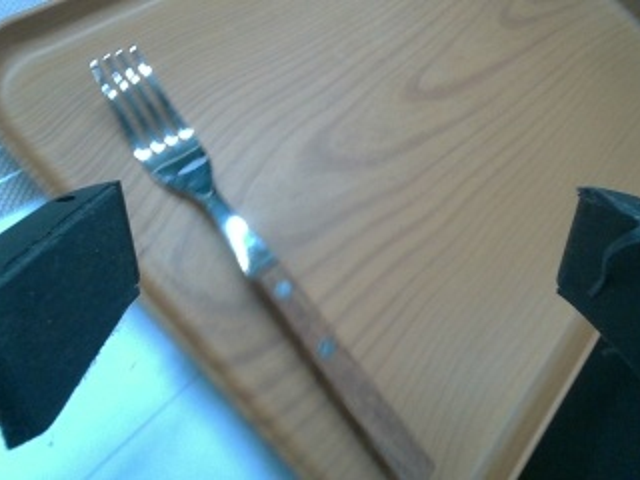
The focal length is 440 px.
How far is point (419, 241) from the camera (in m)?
0.200
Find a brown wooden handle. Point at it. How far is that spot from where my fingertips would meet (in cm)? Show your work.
Where the fingertips would meet: pixel (337, 221), depth ≈ 10.8 cm
Brown wooden handle: pixel (399, 451), depth ≈ 16.6 cm
Forward = object depth − fingertip depth = 16.6 − 10.8 = 5.8 cm
Right of the fingertips ≈ 2.6 cm
Down from the fingertips ≈ 8.6 cm
Straight-line distance = √(forward² + right² + down²) = √(5.8² + 2.6² + 8.6²) = 10.7 cm
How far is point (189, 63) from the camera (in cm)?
19.8
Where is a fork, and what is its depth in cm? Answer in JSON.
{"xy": [169, 153], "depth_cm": 17.7}
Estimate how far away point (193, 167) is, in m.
0.178
